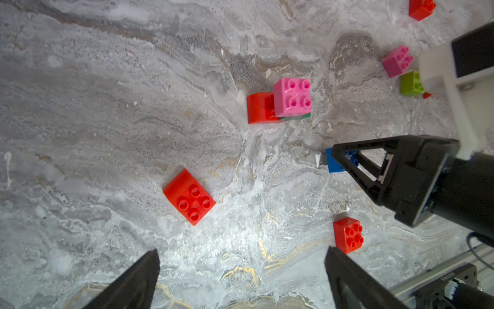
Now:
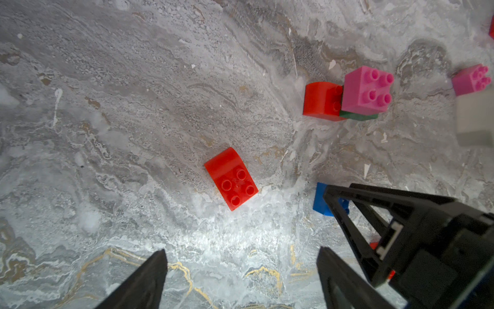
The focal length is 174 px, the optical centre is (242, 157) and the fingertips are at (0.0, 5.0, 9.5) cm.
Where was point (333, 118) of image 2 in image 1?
[276, 121]
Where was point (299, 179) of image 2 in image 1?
[256, 182]
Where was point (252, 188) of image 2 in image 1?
[208, 202]
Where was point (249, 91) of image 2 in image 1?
[193, 114]
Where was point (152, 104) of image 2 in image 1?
[102, 146]
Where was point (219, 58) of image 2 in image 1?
[159, 90]
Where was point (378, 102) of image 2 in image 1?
[301, 106]
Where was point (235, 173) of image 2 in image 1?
[190, 192]
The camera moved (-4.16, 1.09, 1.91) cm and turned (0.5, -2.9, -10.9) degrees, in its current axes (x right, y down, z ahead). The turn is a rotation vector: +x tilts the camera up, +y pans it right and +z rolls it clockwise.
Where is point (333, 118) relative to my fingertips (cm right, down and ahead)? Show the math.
In image 1: (276, 121)
Lens distortion: small
With the camera's turn undone = (276, 121) rotated by (-0.5, 2.9, 10.9) degrees = (291, 130)
Parallax in x = 291 - 333 = -42 px
Pixels from centre = 291 - 242 = 49 px
Depth = (focal length × move right - pixels from centre × move ahead) / parallax = (174 × (-4.16) - 49 × 1.91) / (-42) = (-723.84 - 93.59) / (-42) = -817.43 / (-42) = 19.5 cm
Right of the camera ≈ 10.2 cm
Down from the camera ≈ -4.2 cm
From the fingertips = (right, down, depth) - fingertips = (10.2, -4.2, 19.5) - (0.0, 5.0, 9.5) = (10.2, -9.2, 10.0) cm
Is that point where the fingertips would close? no
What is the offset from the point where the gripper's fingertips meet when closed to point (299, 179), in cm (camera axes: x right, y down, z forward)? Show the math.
In image 1: (256, 182)
Lens distortion: small
With the camera's turn undone = (256, 182) rotated by (-0.5, 2.9, 10.9) degrees = (260, 187)
Parallax in x = 260 - 299 = -39 px
Pixels from centre = 260 - 242 = 18 px
Depth = (focal length × move right - pixels from centre × move ahead) / parallax = (174 × (-4.16) - 18 × 1.91) / (-39) = (-723.84 - 34.38) / (-39) = -758.22 / (-39) = 19.4 cm
Right of the camera ≈ 6.4 cm
Down from the camera ≈ 2.3 cm
From the fingertips = (right, down, depth) - fingertips = (6.4, 2.3, 19.4) - (0.0, 5.0, 9.5) = (6.4, -2.7, 9.9) cm
Is that point where the fingertips would close? no
